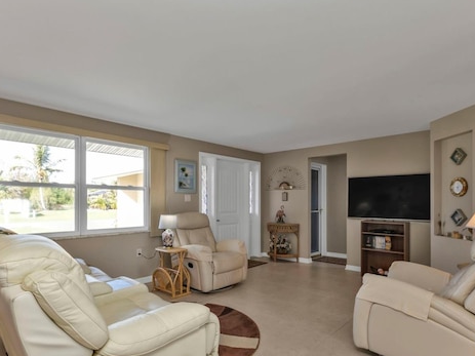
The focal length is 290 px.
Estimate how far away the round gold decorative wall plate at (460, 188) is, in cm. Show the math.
Edges: (459, 177), (459, 197)
Real span ≈ 24.9 cm
Apparent span = 197 − 177 = 20 px
Depth = focal length × real span ÷ apparent span = 290 × 24.9 ÷ 20 = 361.1 cm
